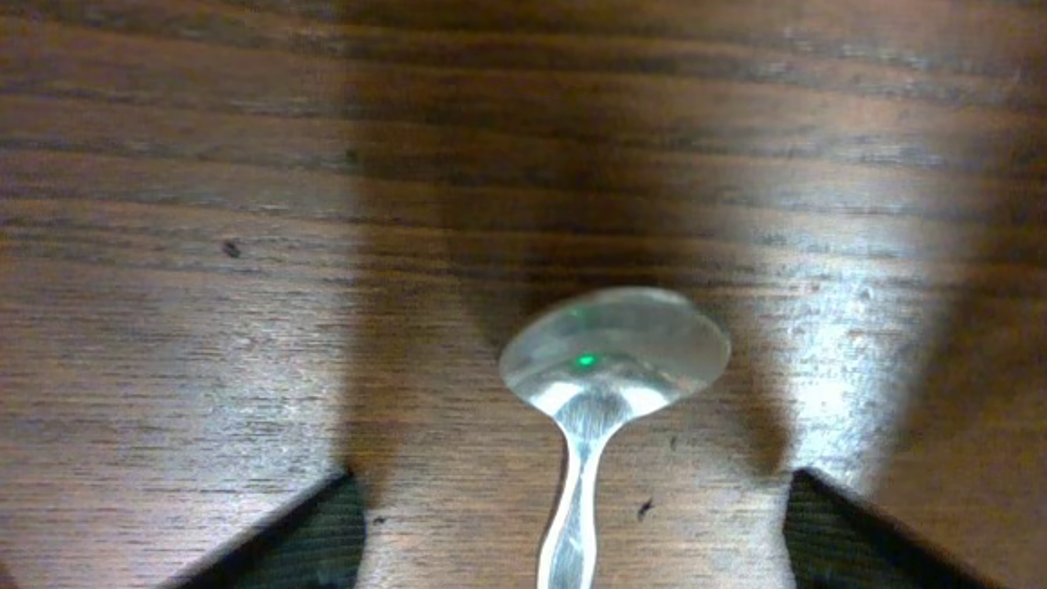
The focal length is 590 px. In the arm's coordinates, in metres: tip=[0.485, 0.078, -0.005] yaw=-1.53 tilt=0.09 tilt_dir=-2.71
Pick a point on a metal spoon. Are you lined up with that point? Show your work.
Metal spoon: at (622, 350)
Going straight down, the gripper lands at: (572, 486)
Error right in the image: about 0.006 m
Error up in the image: about 0.032 m
Image right, in the arm's axes = (cos(yaw), sin(yaw)) = (cos(-1.53), sin(-1.53)) = (0.041, -0.999)
Image up, in the arm's axes = (-sin(yaw), cos(yaw)) = (0.999, 0.041)
Move = error right * image right + error up * image up = 0.006 * (0.041, -0.999) + 0.032 * (0.999, 0.041) = (0.032, -0.005) m
New position = tip + move = (0.485, 0.078) + (0.032, -0.005) = (0.517, 0.073) m
Length of the move = sqrt(0.032^2 + (-0.005)^2) = 0.032 m
Lined up (within 0.02 m)? 0.032 >= 0.02, so no
